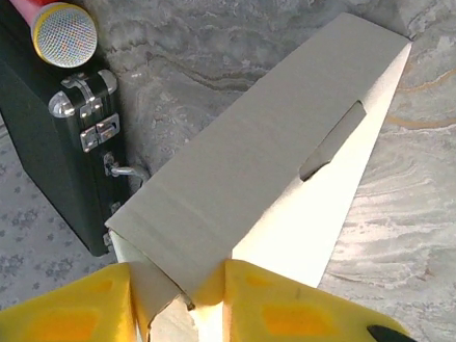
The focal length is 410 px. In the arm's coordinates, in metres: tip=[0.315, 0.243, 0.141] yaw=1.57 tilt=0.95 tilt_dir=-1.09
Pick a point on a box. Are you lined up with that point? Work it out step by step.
Box: pixel (279, 152)
Where the gripper would land, going straight down: (241, 233)
Gap right in the picture ≈ -0.009 m (measured parallel to the ground, though from here the point appears right of the landing spot)
Gap up in the picture ≈ 0.005 m
Picture right, in the arm's axes = (cos(yaw), sin(yaw)) = (cos(1.57), sin(1.57)) = (0.001, 1.000)
Picture up, in the arm's axes = (-sin(yaw), cos(yaw)) = (-1.000, 0.001)
Move = gap right × picture right + gap up × picture up = -0.009 × (0.001, 1.000) + 0.005 × (-1.000, 0.001) = (-0.005, -0.009) m
Goal = tip + move = (0.315, 0.243) + (-0.005, -0.009) = (0.310, 0.234) m
Length of the move = √((-0.005)² + (-0.009)²) = 0.010 m
Lined up (within 0.02 m)? 0.010 < 0.02, so yes
